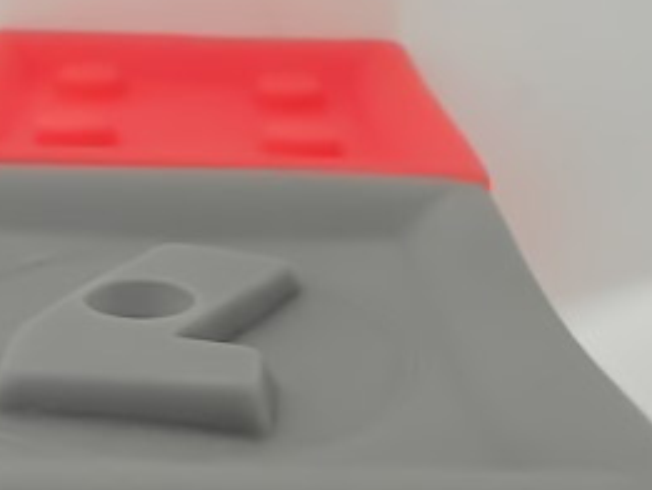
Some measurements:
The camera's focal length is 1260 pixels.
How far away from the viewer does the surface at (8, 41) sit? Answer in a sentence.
The distance between the lens and the surface at (8, 41) is 15.2cm.
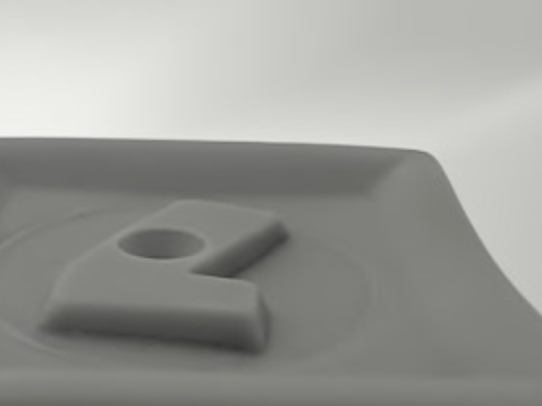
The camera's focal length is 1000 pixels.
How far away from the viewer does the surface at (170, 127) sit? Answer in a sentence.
The distance between the lens and the surface at (170, 127) is 22.5cm.
